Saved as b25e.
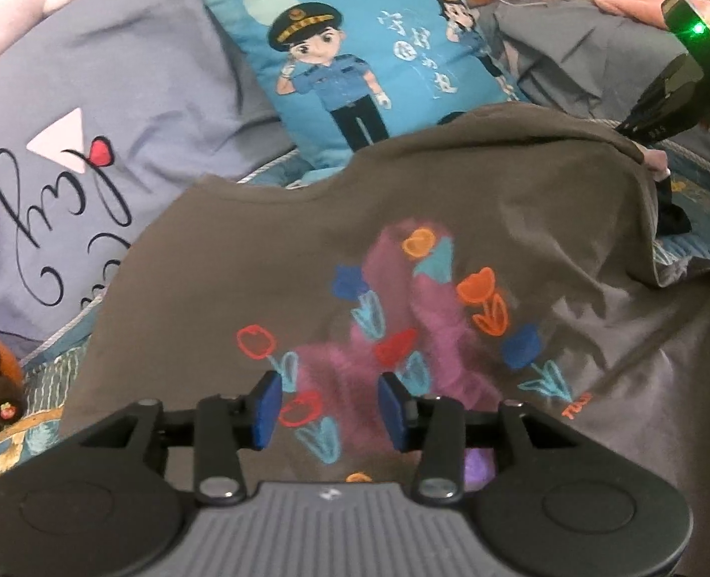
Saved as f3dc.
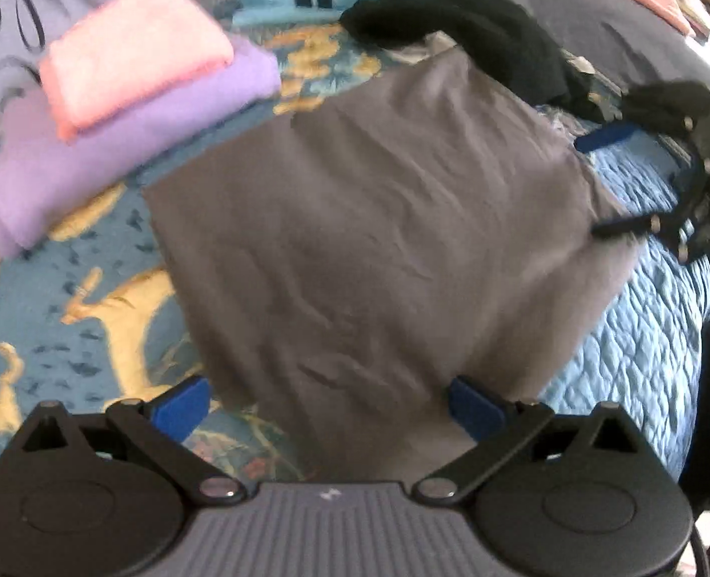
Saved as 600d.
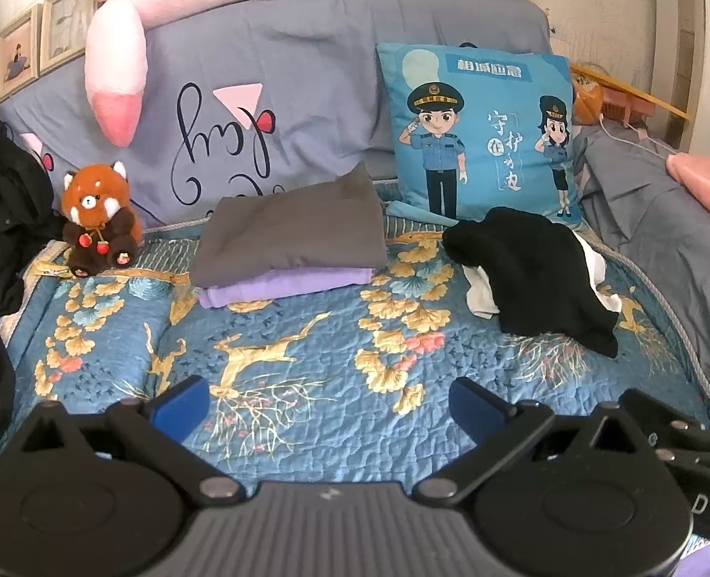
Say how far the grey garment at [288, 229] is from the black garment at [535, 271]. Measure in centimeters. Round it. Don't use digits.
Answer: Thirty-five centimetres
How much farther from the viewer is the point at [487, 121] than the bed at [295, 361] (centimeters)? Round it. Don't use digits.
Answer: Fifteen centimetres
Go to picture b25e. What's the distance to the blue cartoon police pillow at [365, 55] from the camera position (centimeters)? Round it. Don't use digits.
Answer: Forty-four centimetres
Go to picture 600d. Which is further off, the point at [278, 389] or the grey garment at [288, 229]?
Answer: The grey garment at [288, 229]
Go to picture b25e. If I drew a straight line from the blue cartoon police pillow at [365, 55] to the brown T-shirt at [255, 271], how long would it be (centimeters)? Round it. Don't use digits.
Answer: Thirty-four centimetres
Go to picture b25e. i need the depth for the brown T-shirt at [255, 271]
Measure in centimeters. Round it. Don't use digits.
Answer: Thirty centimetres
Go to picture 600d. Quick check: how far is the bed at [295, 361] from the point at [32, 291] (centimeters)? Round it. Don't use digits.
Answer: Sixty centimetres
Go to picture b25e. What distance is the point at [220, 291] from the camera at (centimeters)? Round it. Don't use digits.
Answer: Twenty-nine centimetres
